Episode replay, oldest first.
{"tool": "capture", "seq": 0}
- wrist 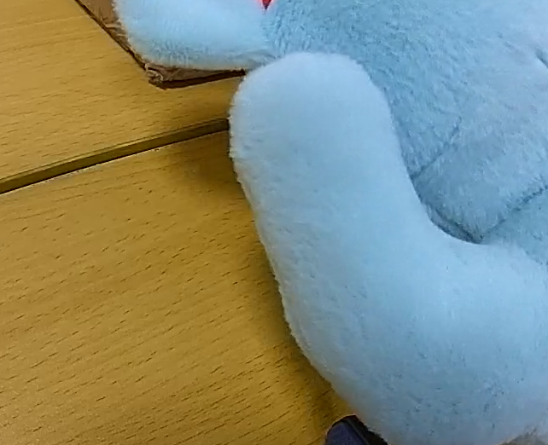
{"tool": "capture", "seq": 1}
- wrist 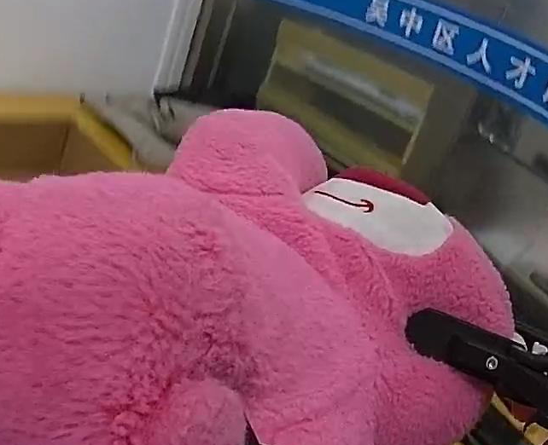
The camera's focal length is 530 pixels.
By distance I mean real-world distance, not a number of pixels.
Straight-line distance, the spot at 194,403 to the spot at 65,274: 34 mm.
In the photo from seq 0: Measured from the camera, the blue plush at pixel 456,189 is 92 mm away.
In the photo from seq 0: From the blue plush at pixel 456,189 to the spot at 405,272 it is 25 mm.
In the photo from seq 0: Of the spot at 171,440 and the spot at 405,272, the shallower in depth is the spot at 405,272.
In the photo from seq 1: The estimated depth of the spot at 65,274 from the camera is 91 mm.
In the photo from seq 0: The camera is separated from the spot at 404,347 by 75 mm.
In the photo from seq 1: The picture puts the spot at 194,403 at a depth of 89 mm.
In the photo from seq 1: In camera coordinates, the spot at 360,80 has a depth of 1045 mm.
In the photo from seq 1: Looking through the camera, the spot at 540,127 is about 796 mm away.
